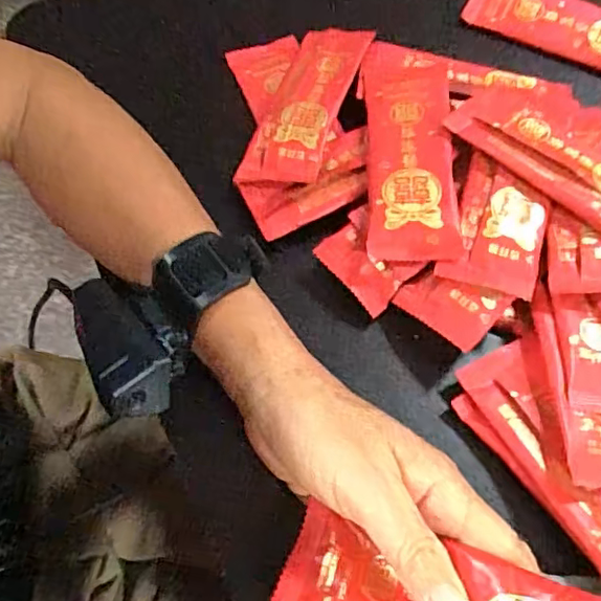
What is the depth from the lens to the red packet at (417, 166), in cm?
35.5
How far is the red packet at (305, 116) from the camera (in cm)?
38.4
